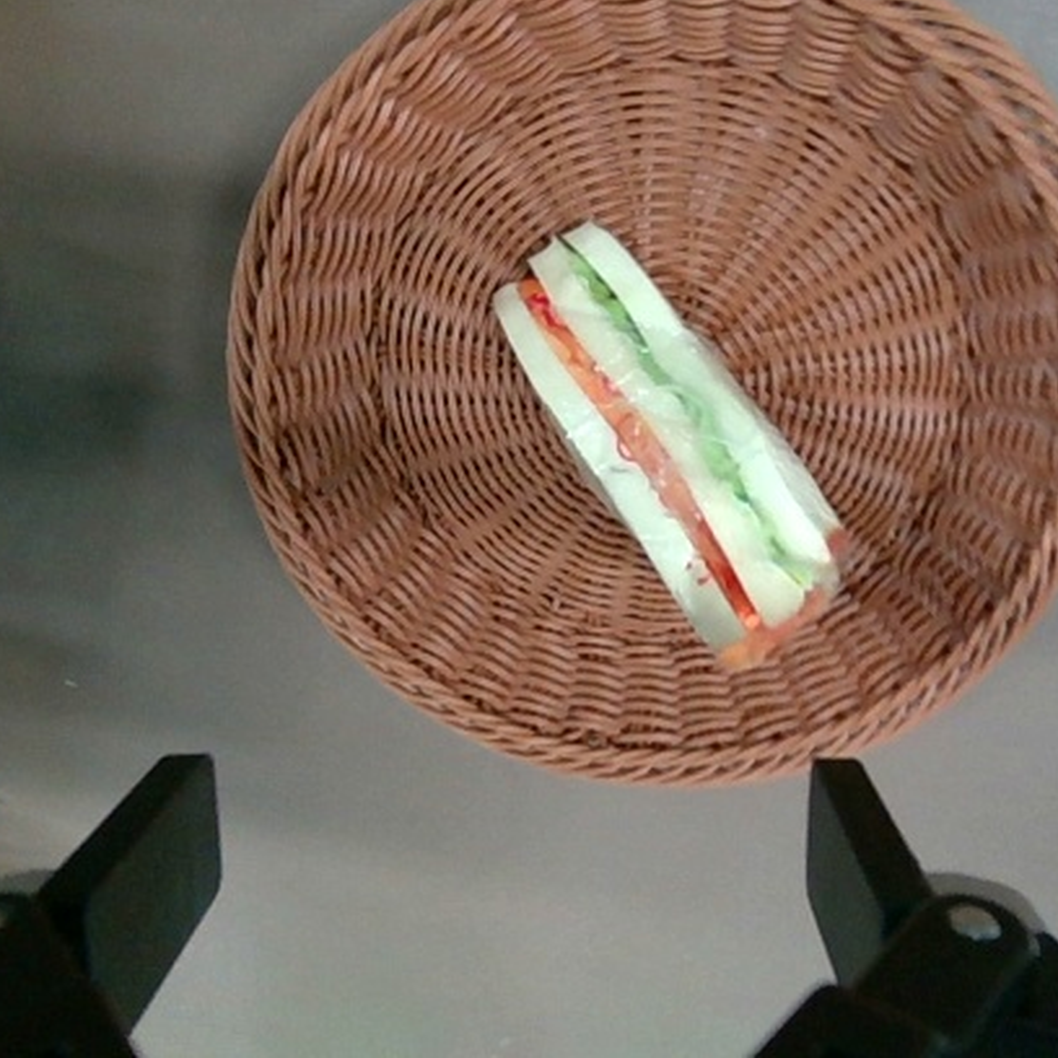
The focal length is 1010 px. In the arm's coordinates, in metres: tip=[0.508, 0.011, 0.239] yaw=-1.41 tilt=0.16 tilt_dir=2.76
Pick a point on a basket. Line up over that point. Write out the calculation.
Basket: at (408, 595)
Spot straight below the gripper: (591, 482)
Error right in the picture ≈ -0.075 m
Error up in the picture ≈ -0.067 m
Picture right, in the arm's axes = (cos(yaw), sin(yaw)) = (cos(-1.41), sin(-1.41)) = (0.160, -0.987)
Picture up, in the arm's axes = (-sin(yaw), cos(yaw)) = (0.987, 0.160)
Move = error right × picture right + error up × picture up = -0.075 × (0.160, -0.987) + (-0.067) × (0.987, 0.160) = (-0.078, 0.063) m
Goal = tip + move = (0.508, 0.011) + (-0.078, 0.063) = (0.430, 0.074) m
Length of the move = √((-0.078)² + 0.063²) = 0.100 m
Lined up before the move (within 0.02 m)? 0.100 ≥ 0.02, so no
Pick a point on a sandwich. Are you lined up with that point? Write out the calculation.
Sandwich: at (667, 436)
Spot straight below the gripper: (591, 482)
Error right in the picture ≈ 0.023 m
Error up in the picture ≈ 0.015 m
Picture right, in the arm's axes = (cos(yaw), sin(yaw)) = (cos(-1.41), sin(-1.41)) = (0.160, -0.987)
Picture up, in the arm's axes = (-sin(yaw), cos(yaw)) = (0.987, 0.160)
Move = error right × picture right + error up × picture up = 0.023 × (0.160, -0.987) + 0.015 × (0.987, 0.160) = (0.018, -0.020) m
Goal = tip + move = (0.508, 0.011) + (0.018, -0.020) = (0.526, -0.009) m
Length of the move = √(0.018² + (-0.020)²) = 0.027 m
Lined up (within 0.02 m)? 0.027 ≥ 0.02, so no
